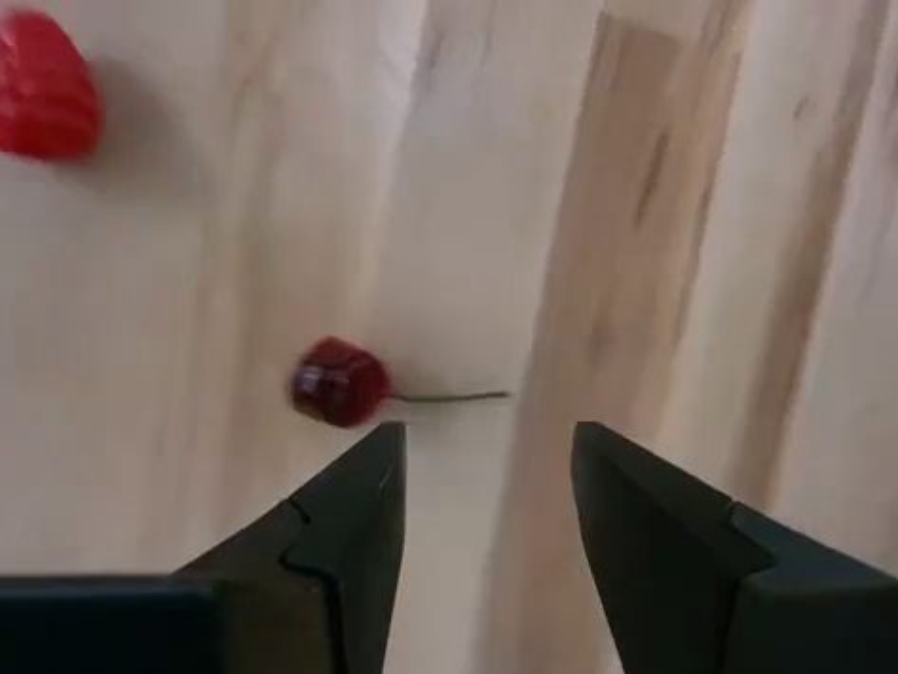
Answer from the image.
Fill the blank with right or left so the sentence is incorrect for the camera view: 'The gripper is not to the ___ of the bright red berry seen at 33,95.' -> right
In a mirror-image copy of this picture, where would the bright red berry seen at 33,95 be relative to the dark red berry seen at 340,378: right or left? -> right
